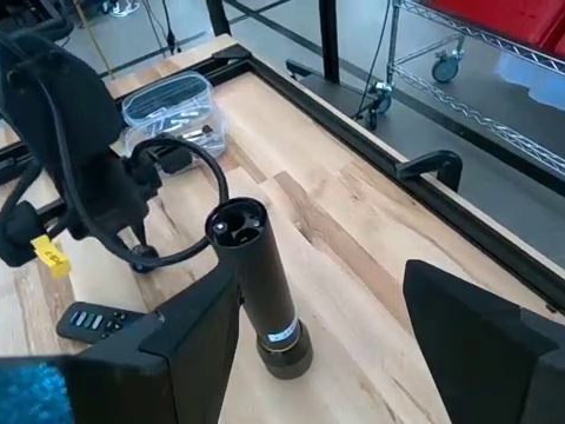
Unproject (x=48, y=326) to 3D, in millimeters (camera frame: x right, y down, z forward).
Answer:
(-263, 129, 433)

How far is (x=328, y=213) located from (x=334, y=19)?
144.2 cm

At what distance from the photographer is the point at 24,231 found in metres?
0.321

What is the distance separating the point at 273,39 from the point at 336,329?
7.613 ft

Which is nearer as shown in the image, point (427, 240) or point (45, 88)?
point (45, 88)

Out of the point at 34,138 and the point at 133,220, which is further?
the point at 133,220

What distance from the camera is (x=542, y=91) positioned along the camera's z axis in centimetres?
167.9

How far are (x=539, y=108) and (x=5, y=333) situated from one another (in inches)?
78.25

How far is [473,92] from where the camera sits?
70.29 inches

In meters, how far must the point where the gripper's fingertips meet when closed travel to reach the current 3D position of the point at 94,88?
0.221

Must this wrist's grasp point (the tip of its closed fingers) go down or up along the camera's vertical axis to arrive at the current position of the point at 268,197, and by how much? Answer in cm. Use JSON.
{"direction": "up", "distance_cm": 3.8}

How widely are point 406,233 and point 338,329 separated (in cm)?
14.0

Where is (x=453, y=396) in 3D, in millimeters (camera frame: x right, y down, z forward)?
(37, 40, 81)

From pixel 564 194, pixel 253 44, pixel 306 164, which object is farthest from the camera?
pixel 253 44

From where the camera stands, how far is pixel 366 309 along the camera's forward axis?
38.6 centimetres

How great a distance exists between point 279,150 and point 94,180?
12.22 inches

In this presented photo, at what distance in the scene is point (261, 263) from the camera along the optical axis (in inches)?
8.92

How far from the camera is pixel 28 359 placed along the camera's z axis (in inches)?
1.37

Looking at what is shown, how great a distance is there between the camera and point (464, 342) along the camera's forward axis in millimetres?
76

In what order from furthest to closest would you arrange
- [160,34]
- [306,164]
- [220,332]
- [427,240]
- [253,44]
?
[160,34] > [253,44] > [306,164] > [427,240] > [220,332]

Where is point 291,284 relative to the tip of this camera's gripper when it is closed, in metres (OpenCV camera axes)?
(-0.003, 0.061, 0.311)

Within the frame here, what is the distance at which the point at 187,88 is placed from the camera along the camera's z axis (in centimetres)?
67.4

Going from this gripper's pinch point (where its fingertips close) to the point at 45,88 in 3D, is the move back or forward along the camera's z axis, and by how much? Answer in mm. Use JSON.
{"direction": "forward", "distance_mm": 129}

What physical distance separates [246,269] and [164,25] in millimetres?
3059

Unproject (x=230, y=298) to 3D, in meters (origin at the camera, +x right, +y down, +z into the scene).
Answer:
(-0.012, 0.020, 0.088)

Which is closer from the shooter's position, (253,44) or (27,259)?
(27,259)

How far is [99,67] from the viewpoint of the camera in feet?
8.238
